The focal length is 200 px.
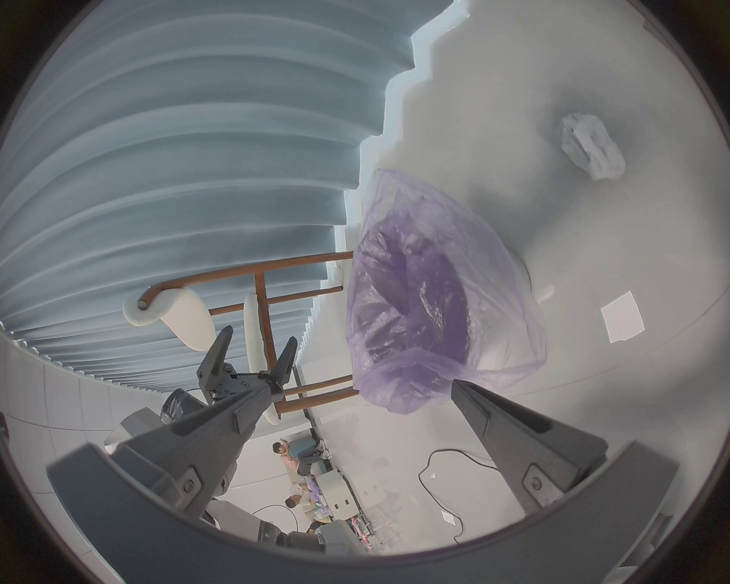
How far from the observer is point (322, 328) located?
4.683ft

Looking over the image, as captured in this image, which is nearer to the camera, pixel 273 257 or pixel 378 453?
pixel 273 257

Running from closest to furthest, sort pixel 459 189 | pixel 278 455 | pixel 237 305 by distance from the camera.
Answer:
1. pixel 459 189
2. pixel 237 305
3. pixel 278 455

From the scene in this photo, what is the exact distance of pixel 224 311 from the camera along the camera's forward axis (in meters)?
0.713

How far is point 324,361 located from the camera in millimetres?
1584

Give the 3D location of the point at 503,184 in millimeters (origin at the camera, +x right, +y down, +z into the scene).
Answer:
(250, -193, 280)

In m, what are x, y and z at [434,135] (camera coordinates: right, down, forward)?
(0.166, -0.372, 0.377)

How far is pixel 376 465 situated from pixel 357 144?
5.509 feet

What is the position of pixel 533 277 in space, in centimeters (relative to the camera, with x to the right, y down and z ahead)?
(28.6, -2.6, 26.8)

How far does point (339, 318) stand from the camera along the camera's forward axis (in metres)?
1.093

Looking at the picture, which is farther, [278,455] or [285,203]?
[278,455]

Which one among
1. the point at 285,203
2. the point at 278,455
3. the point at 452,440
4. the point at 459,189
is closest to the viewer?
the point at 459,189

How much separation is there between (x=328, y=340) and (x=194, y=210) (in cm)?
110.8

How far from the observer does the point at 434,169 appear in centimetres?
40.3

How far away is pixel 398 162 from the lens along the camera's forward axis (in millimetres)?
498

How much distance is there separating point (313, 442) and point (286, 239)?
385.6 centimetres

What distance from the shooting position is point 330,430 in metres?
1.977

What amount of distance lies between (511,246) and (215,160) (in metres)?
0.734

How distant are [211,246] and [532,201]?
984 millimetres

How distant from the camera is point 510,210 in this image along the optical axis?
0.283 meters

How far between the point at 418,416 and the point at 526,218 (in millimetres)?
629

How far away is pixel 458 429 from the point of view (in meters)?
0.435

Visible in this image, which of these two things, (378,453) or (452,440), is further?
(378,453)
